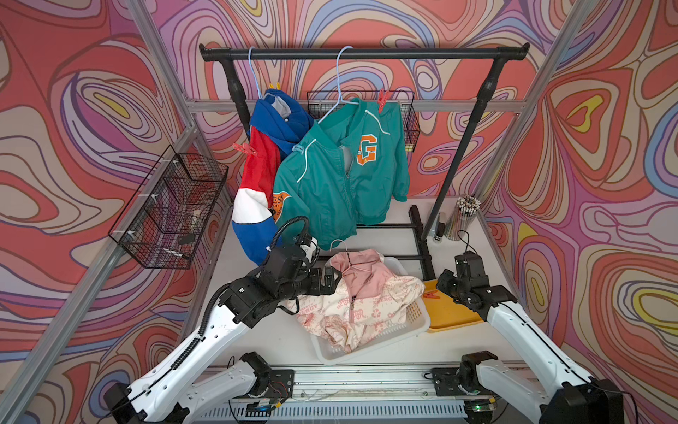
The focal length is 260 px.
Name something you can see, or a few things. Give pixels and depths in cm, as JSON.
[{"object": "red clothespin on green jacket", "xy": [383, 94], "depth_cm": 91.1}, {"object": "green kids jacket", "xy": [347, 171], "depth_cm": 73.6}, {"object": "red clothespin on blue jacket", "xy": [249, 149], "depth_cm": 54.6}, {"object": "black clothes rack", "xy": [424, 233], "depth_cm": 99.9}, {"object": "cup of pencils", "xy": [467, 207], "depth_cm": 94.6}, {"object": "small black bottle", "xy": [440, 229], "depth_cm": 105.1}]
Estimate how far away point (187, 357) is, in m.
0.413
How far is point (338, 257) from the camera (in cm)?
80.5
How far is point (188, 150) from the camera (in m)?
0.886
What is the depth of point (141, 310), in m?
0.727
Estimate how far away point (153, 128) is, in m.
0.777
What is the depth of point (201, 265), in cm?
102.9
